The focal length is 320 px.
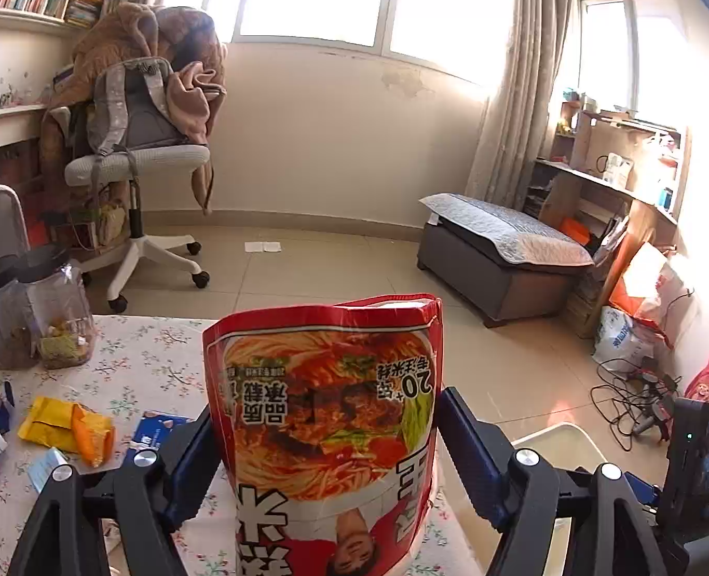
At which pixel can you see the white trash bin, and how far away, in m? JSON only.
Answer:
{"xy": [567, 430], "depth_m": 0.377}

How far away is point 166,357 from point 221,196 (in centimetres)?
147.7

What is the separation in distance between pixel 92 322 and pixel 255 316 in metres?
0.49

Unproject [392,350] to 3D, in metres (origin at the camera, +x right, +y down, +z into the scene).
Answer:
(0.010, 0.016, 0.081)

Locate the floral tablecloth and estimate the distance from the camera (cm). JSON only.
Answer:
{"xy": [146, 363], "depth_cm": 36.4}

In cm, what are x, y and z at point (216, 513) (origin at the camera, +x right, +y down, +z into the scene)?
(-12.3, 20.3, 21.7)

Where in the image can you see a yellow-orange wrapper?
(64,428)

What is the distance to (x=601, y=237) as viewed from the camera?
1.14 metres

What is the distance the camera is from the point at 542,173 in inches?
60.59

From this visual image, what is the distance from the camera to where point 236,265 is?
126.8 centimetres

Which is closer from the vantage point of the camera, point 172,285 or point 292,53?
point 172,285

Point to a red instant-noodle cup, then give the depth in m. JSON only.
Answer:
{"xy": [323, 436], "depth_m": 0.069}

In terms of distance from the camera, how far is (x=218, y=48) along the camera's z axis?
94.7cm

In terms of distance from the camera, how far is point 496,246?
38.75 inches

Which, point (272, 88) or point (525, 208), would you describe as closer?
point (272, 88)

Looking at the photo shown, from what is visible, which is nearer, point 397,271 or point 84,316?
point 84,316

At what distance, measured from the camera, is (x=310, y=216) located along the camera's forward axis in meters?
1.77

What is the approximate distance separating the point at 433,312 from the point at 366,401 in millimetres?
35

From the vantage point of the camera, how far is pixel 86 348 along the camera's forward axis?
33.9 cm

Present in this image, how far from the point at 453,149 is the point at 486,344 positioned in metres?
1.22

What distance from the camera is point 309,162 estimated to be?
1636 mm

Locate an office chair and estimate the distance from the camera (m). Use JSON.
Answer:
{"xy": [136, 161], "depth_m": 0.687}
